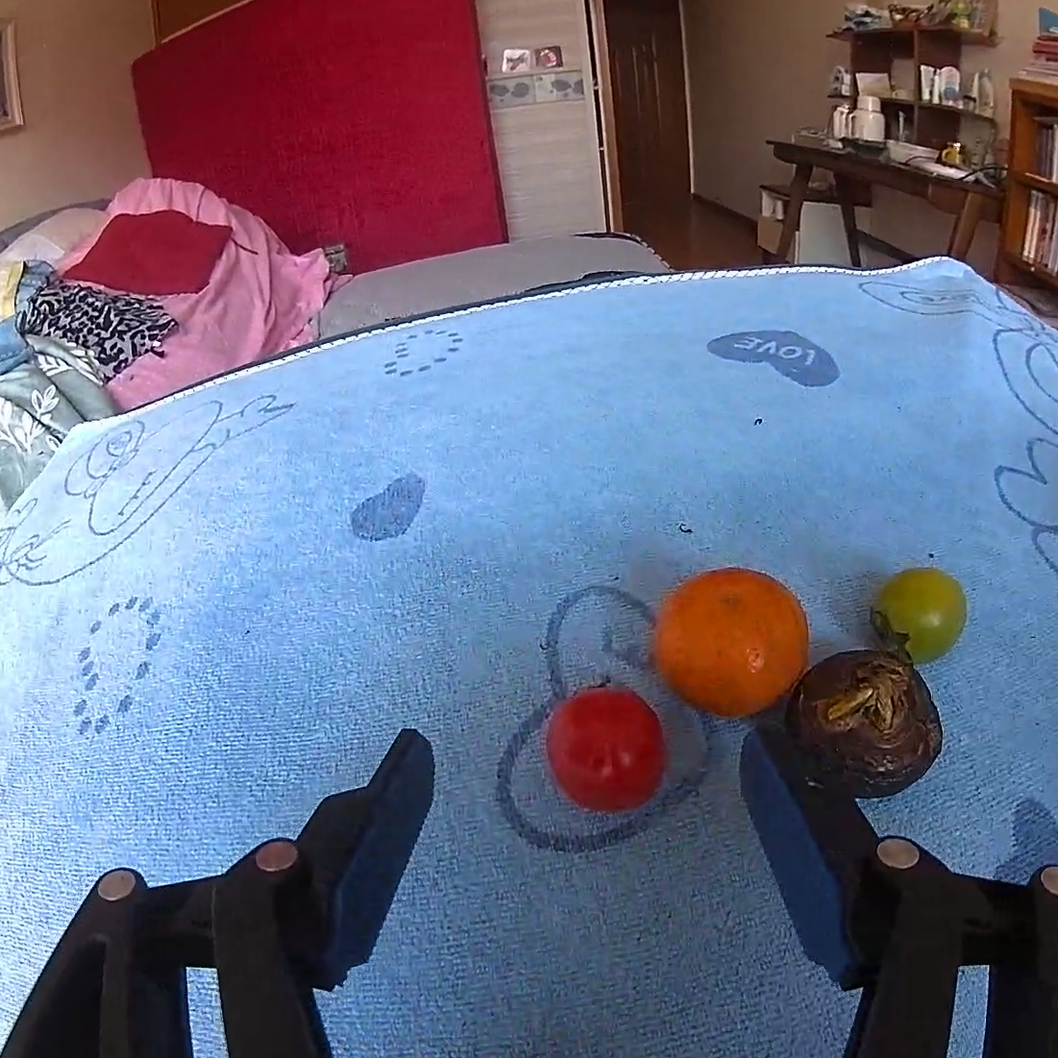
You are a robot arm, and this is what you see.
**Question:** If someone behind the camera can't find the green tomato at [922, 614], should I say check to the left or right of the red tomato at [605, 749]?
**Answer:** right

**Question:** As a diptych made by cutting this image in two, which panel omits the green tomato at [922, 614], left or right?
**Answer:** left

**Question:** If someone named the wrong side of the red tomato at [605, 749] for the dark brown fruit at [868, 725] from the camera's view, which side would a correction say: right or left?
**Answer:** right

